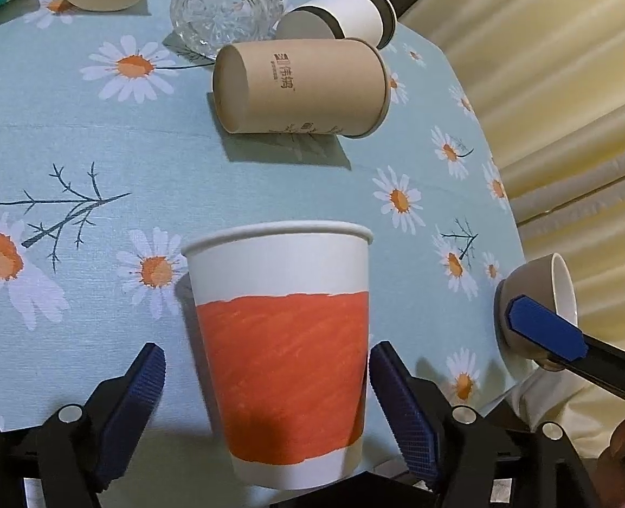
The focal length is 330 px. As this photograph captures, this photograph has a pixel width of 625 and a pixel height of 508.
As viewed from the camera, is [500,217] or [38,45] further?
[500,217]

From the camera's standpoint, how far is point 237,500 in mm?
125

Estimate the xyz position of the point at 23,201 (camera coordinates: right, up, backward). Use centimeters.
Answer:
(-13.1, 2.6, -11.0)

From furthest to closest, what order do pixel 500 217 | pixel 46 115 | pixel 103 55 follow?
pixel 500 217 → pixel 103 55 → pixel 46 115

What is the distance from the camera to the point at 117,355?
119 mm

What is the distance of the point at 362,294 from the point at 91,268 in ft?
0.372

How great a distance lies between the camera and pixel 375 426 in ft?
0.591

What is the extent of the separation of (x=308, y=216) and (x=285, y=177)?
0.087ft

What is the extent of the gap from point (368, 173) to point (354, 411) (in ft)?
0.579

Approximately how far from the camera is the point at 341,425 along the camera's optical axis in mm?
102

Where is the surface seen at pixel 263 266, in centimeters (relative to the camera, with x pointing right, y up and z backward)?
(-1.4, -0.4, -9.5)

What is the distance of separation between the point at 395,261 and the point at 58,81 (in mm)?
245

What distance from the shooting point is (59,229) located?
0.118 m

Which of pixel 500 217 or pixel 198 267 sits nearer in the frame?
pixel 198 267

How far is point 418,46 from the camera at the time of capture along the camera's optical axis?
0.410 m

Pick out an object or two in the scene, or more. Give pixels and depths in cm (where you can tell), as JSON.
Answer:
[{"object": "small bowl", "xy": [539, 290], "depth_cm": 24.7}, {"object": "glass mug", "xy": [230, 2]}, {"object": "orange band", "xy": [284, 349]}]

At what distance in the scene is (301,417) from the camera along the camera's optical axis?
0.315ft

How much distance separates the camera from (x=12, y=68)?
11.4cm
